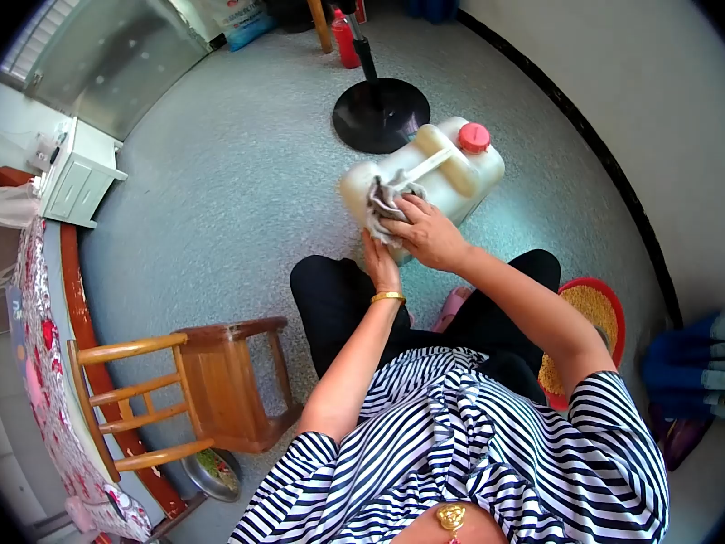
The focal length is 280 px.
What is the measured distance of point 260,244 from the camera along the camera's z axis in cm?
93.7

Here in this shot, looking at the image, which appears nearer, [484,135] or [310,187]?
[484,135]

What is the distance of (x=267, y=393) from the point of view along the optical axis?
887 millimetres

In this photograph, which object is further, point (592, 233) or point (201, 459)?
point (201, 459)

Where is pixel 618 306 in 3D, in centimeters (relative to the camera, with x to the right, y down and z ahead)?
(96.1, 12.5, 70.5)

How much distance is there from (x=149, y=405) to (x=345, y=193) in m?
0.733

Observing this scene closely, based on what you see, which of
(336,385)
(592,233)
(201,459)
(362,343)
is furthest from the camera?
(201,459)

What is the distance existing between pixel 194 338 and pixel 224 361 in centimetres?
10.9

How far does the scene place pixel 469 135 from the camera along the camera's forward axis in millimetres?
462

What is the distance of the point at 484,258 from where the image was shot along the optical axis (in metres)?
0.366

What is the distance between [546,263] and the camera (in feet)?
1.660

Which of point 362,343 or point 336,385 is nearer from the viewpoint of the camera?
point 336,385

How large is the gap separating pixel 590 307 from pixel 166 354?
5.618 ft

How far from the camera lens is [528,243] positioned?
2.686 feet

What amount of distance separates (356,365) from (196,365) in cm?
53.6

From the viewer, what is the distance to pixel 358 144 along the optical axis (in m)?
0.933

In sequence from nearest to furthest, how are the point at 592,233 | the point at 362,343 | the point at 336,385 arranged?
the point at 336,385 < the point at 362,343 < the point at 592,233

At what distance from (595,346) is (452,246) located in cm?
24.6

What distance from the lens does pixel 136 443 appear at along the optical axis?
28.46 inches

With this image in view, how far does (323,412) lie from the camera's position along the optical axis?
0.328 metres

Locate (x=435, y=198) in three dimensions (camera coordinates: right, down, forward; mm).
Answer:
(139, -140, 505)

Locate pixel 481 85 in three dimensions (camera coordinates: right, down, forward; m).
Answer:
(0.464, -0.740, 0.840)

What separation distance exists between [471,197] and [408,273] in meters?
0.400
